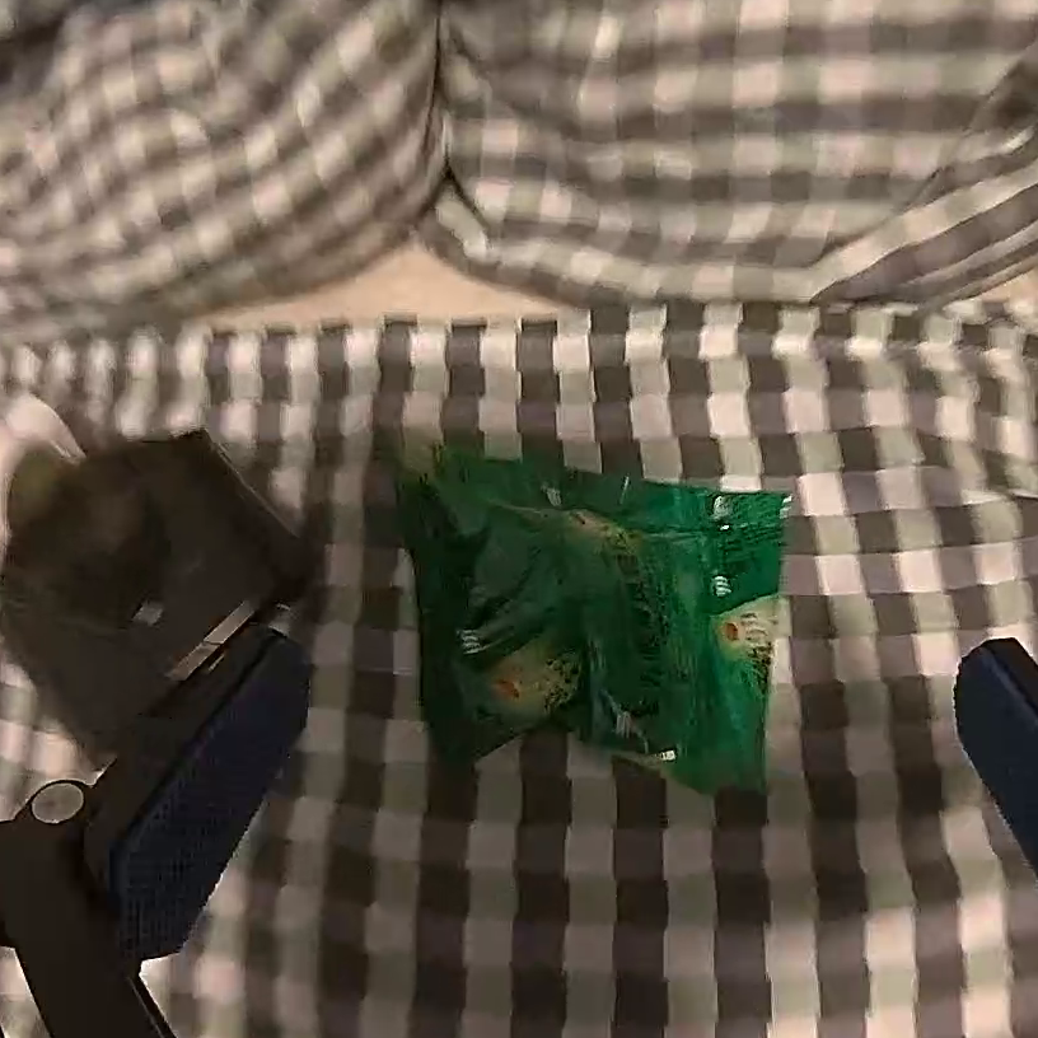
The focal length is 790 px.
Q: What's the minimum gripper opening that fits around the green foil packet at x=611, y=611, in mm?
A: approximately 72 millimeters
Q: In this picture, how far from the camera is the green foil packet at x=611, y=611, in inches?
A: approximately 5.6 inches
